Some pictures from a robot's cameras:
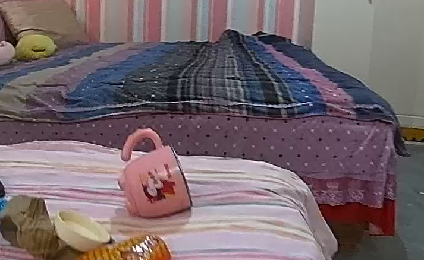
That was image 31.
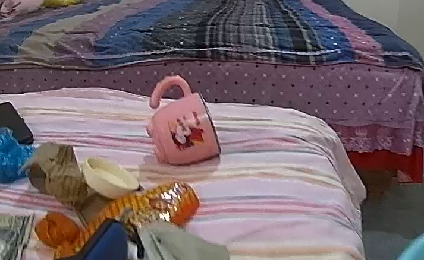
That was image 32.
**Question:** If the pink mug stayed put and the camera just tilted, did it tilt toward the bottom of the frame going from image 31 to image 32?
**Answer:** yes

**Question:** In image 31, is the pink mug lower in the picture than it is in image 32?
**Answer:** yes

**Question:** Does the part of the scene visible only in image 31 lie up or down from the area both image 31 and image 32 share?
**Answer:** up

